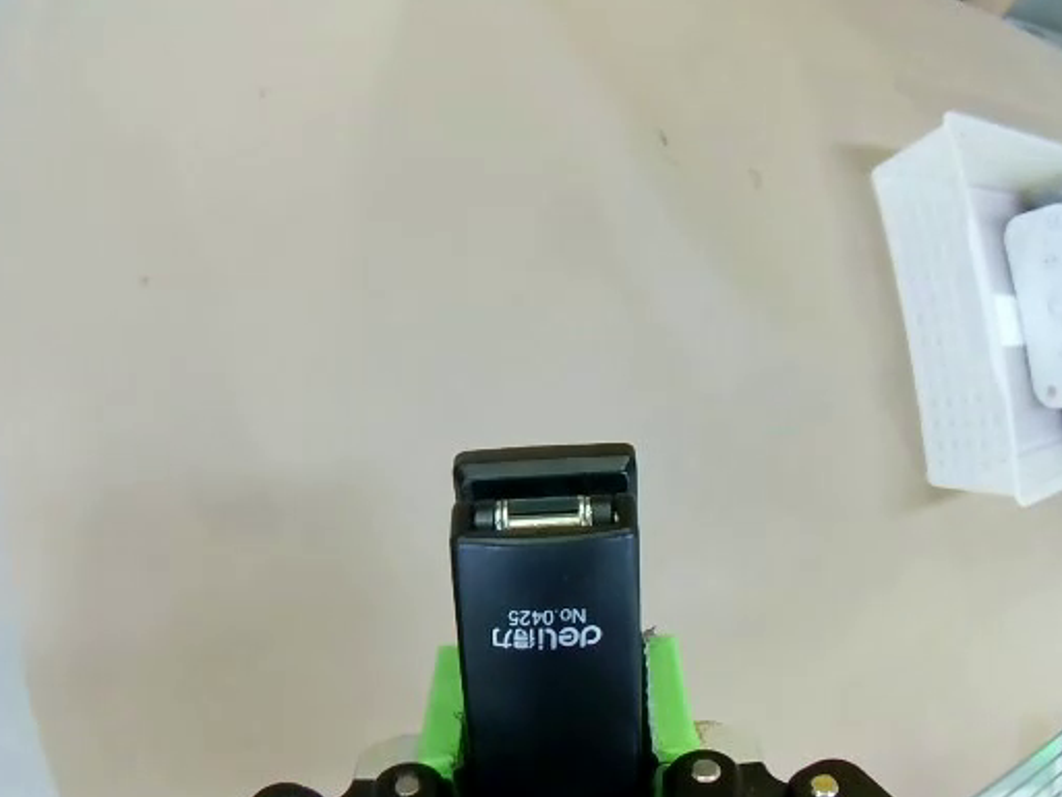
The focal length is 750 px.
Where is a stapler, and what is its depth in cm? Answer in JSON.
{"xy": [543, 746], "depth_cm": 11.2}
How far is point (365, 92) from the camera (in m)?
0.301
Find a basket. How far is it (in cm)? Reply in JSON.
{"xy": [957, 373], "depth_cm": 36.6}
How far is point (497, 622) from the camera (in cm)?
11.0
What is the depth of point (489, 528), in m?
0.112
